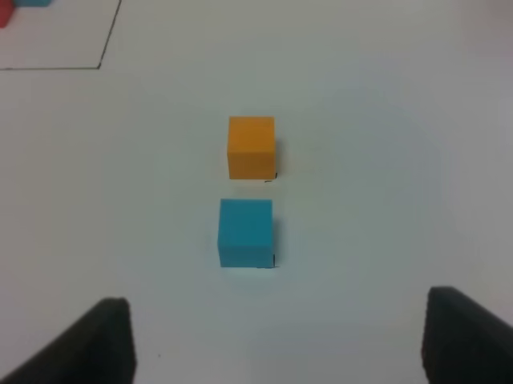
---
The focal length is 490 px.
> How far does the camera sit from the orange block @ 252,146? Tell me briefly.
Roughly 41 cm from the viewpoint.
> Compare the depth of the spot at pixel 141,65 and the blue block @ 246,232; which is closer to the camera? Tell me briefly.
The blue block @ 246,232 is nearer.
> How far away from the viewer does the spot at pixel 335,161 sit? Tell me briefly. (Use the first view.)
It's roughly 46 cm from the lens.
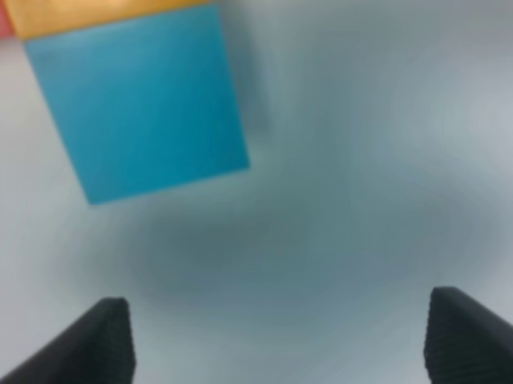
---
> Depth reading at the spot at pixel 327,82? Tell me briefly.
16 cm.
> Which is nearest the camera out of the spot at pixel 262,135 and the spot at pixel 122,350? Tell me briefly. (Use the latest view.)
Should be the spot at pixel 122,350.
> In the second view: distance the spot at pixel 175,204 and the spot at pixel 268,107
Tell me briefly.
4 cm
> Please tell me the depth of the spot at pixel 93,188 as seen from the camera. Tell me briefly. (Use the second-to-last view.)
The camera is 44 cm from the spot at pixel 93,188.
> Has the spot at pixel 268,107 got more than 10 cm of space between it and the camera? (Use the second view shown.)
yes
